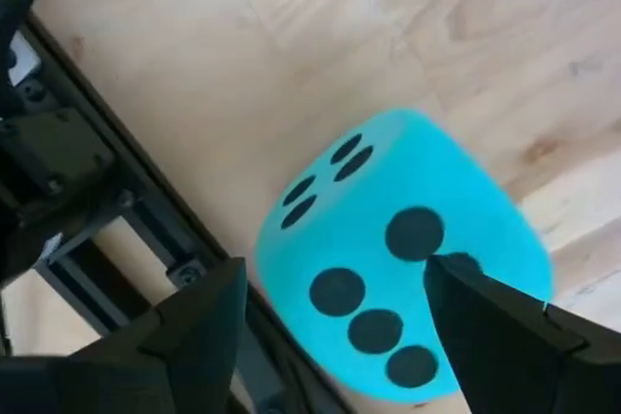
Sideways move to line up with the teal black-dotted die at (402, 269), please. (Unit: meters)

0.023m to the right to line up with the teal black-dotted die at (402, 269).

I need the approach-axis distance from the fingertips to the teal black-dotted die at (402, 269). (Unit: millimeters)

The teal black-dotted die at (402, 269) is 14mm ahead.

